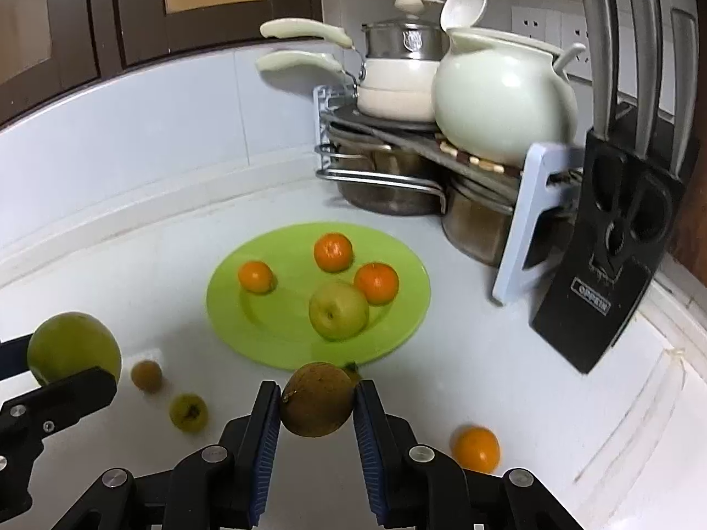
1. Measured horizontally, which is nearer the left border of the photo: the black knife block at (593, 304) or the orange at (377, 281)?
the orange
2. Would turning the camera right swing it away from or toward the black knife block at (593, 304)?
toward
